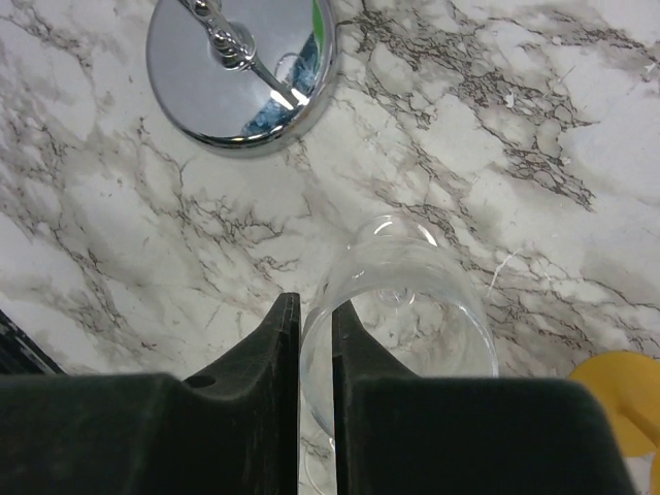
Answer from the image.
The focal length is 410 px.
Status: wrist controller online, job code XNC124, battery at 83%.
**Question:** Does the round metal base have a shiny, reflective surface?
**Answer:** Yes

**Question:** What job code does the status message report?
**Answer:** XNC124

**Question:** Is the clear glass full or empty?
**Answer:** Empty

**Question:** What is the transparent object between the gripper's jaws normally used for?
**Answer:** Drinking

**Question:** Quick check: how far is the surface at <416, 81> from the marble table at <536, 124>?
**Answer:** 3.4 inches.

